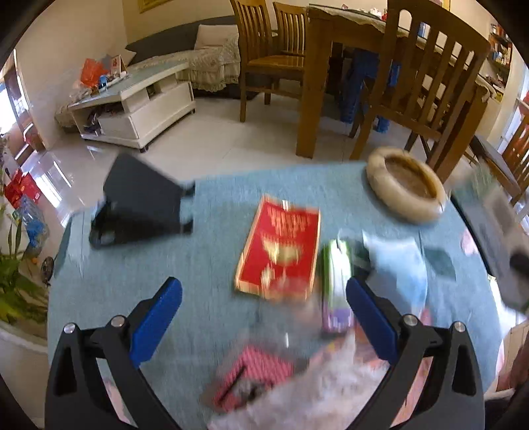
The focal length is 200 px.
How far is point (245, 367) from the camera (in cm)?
11.6
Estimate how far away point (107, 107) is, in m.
0.991
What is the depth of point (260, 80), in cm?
111.6
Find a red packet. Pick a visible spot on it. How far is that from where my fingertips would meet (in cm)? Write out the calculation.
Where the fingertips would meet: at (264, 272), depth ≈ 13.1 cm
Red packet: at (276, 266), depth ≈ 17.7 cm
Ahead = object depth - fingertip depth = 17.7 - 13.1 = 4.6 cm
Right of the fingertips ≈ 1.0 cm
Down from the fingertips ≈ 0.7 cm
Straight-line distance = √(ahead² + right² + down²) = √(4.6² + 1.0² + 0.7²) = 4.8 cm
